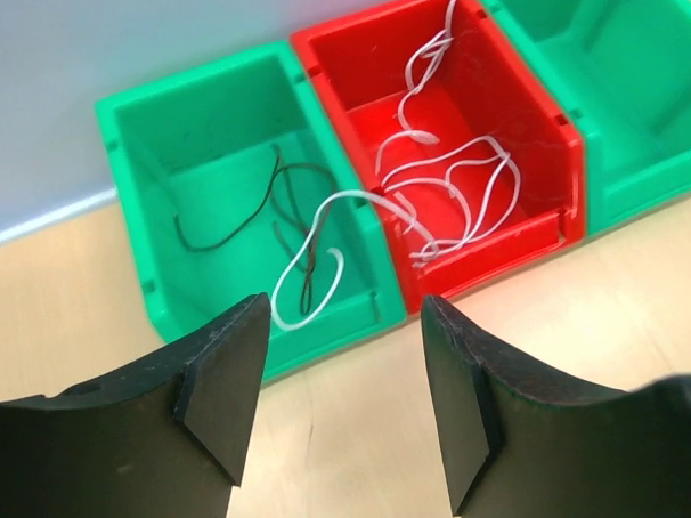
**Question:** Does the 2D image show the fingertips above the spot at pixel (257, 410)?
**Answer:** Yes.

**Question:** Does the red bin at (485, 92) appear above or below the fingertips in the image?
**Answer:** The red bin at (485, 92) appears above the fingertips in the image.

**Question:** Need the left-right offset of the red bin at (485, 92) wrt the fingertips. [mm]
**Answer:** 88 mm right, more or less.

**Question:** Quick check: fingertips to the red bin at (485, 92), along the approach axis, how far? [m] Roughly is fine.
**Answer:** The red bin at (485, 92) is 0.19 m ahead.

